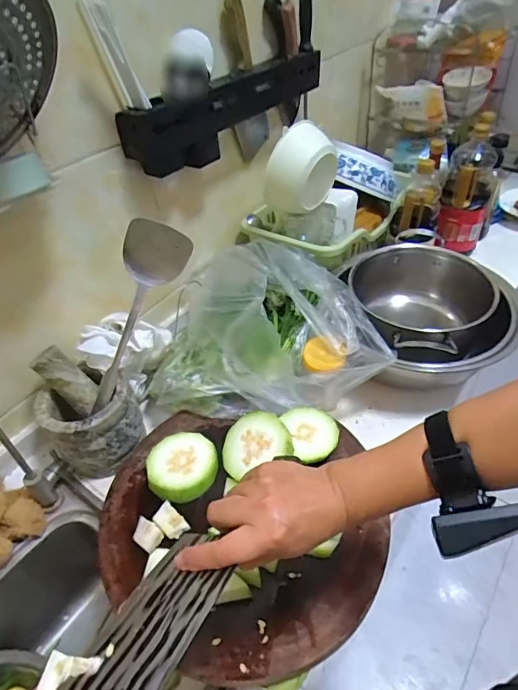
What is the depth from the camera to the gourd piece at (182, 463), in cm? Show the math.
Edge pixels: (145, 467), (218, 467)
Physical size across the line of sight ≈ 10.4 cm
Apparent size = 218 - 145 = 73 px
Focal length ≈ 440 px
Distance = focal length × physical size / apparent size = 440 × 10.4 / 73 = 62.7 cm
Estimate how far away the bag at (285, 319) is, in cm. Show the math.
Edge pixels: (162, 360), (393, 359)
Physical size across the line of sight ≈ 38.7 cm
Apparent size = √((393 - 162)² + (360 - 359)²) = 231 px
Distance = focal length × physical size / apparent size = 440 × 38.7 / 231 = 73.7 cm
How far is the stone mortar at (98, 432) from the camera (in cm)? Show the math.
Edge pixels: (38, 427), (145, 427)
Physical size across the line of sight ≈ 16.7 cm
Apparent size = 145 - 38 = 107 px
Distance = focal length × physical size / apparent size = 440 × 16.7 / 107 = 68.7 cm
